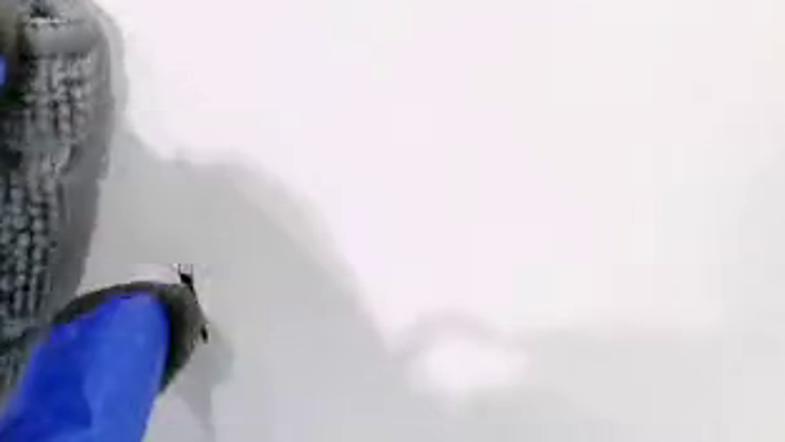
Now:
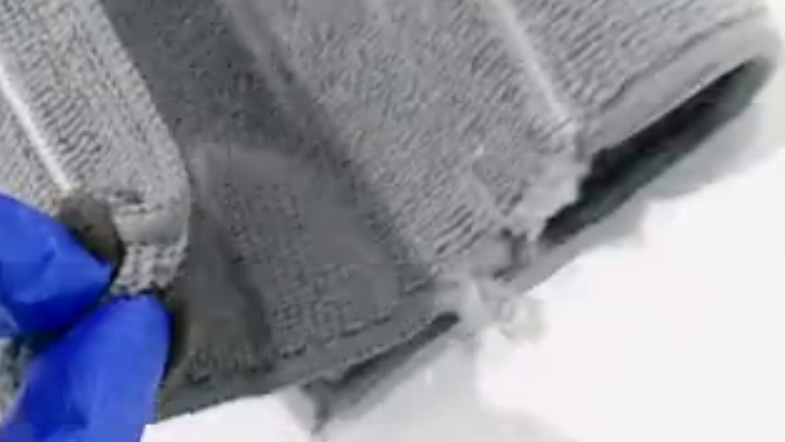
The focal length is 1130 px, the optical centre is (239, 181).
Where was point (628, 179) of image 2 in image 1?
out of view
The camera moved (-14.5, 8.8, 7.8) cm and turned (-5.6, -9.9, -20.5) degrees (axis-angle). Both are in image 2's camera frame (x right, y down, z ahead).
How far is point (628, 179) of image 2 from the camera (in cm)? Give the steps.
Match in image 1: out of view, so can't triangulate
Estimated depth ≈ 15.8 cm
